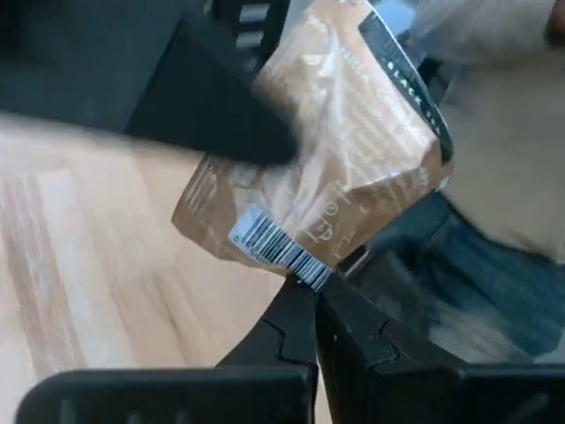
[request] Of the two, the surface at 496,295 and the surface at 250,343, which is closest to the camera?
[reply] The surface at 250,343, I think.
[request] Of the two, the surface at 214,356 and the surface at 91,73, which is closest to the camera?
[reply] The surface at 91,73, I think.
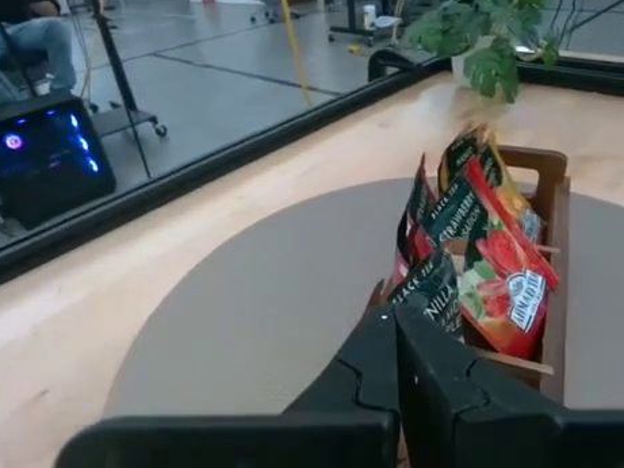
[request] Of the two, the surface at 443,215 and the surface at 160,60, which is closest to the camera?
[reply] The surface at 443,215, I think.
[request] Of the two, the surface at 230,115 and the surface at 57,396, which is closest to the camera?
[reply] The surface at 57,396, I think.
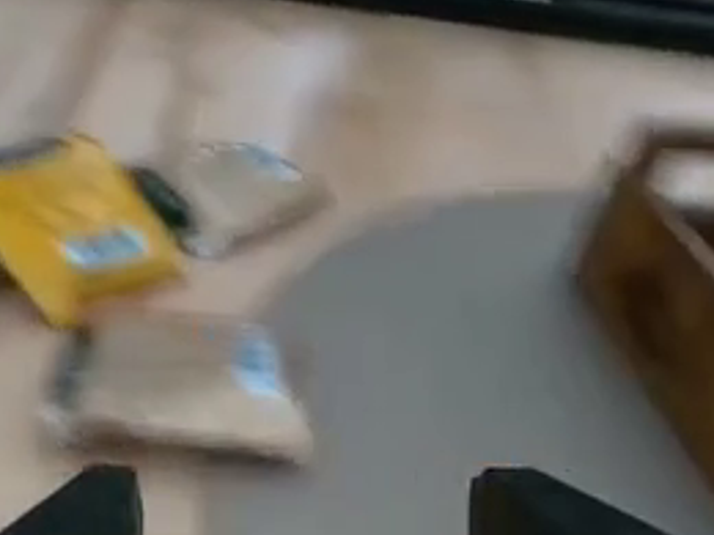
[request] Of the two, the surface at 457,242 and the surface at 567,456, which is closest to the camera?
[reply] The surface at 567,456, I think.
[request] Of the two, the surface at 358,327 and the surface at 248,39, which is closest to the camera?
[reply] The surface at 358,327, I think.
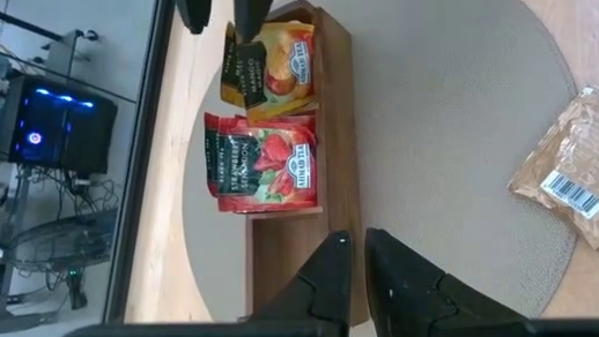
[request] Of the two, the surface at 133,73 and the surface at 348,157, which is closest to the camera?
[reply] The surface at 348,157, I think.
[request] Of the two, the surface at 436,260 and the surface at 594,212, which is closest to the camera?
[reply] The surface at 594,212, I think.
